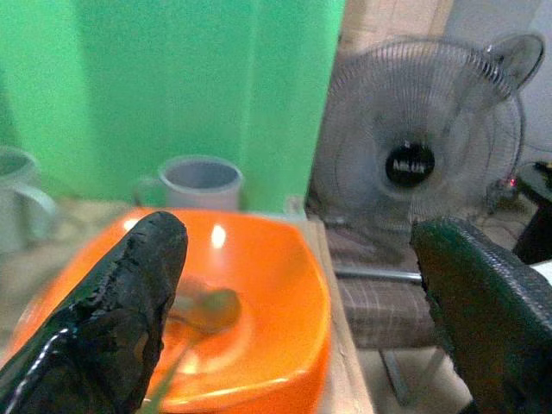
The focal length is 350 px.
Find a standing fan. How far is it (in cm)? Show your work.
Location: (423, 160)
Endpoints: (402, 232), (442, 39)
Span in the image = √((442 - 402)² + (232 - 39)²) = 197 px
True span ≈ 39.6 cm
Depth = focal length · true span / span in the image = 350 · 39.6 / 197 = 70.4 cm
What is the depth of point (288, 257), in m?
0.280
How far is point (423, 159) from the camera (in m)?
0.645
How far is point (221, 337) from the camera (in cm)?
25.9
